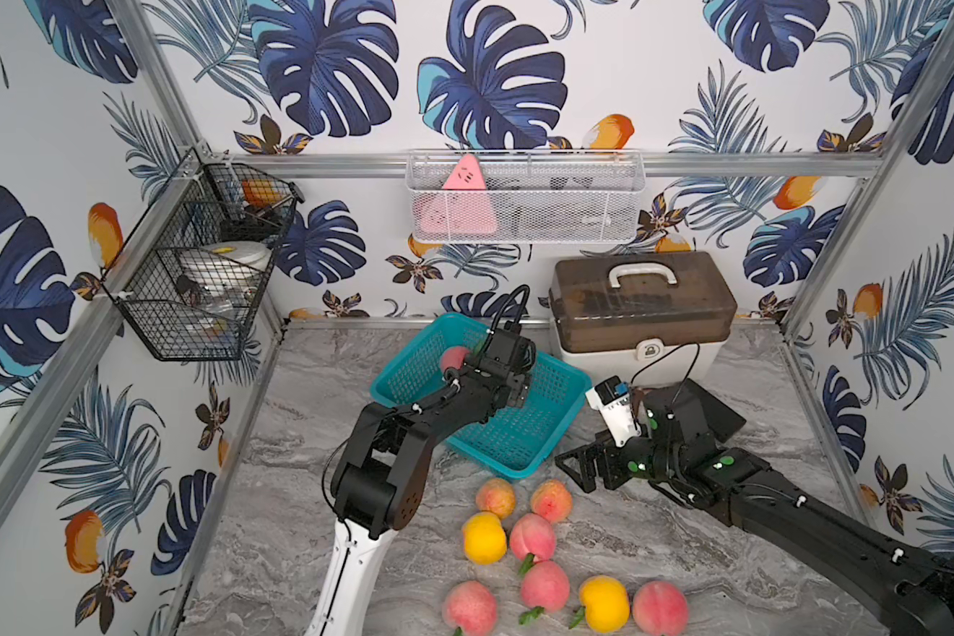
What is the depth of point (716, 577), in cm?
87.8
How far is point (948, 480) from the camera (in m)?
0.817
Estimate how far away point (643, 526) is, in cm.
93.6
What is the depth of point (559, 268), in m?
1.042
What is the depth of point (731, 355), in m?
1.181
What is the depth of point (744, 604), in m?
0.852
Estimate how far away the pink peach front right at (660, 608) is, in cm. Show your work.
Actual size ≈ 8.6 cm
Edge pixels: (630, 608), (690, 608)
Size in the image = 690 - 630 = 60 px
Focal length ≈ 540 px
Depth = focal length · actual size / size in the image = 540 · 8.6 / 60 = 77.4 cm
